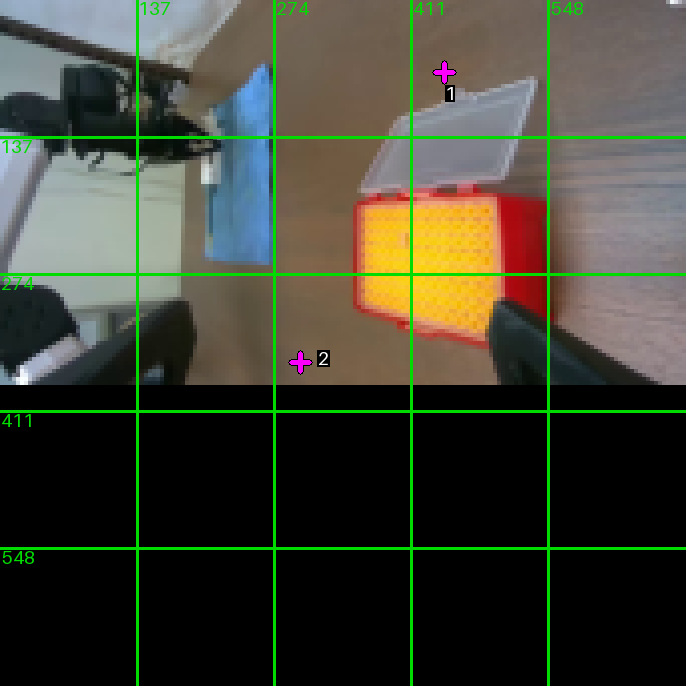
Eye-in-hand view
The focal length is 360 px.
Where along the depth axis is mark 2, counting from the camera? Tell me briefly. The range from the camera to mark 2 is 0.444 m.
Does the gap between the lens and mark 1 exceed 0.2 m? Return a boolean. True
